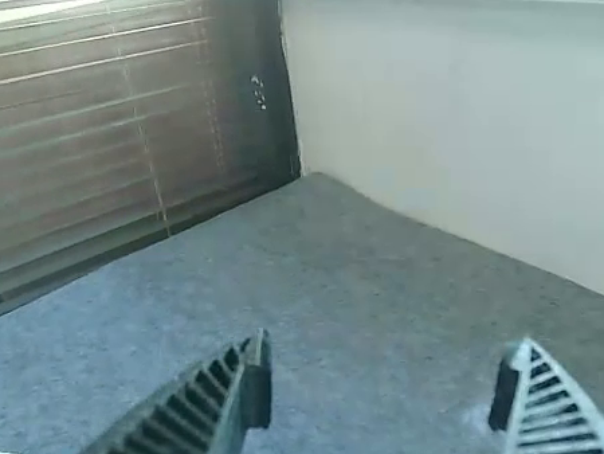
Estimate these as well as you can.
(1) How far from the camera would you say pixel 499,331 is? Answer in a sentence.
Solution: The depth at pixel 499,331 is 48.4 centimetres.
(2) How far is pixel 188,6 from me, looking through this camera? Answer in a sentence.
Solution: Along the camera's viewing axis, pixel 188,6 is 67.1 centimetres out.
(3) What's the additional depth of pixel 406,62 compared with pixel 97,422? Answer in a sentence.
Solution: The camera's distance to pixel 406,62 is greater than its distance to pixel 97,422 by 11.8 centimetres.
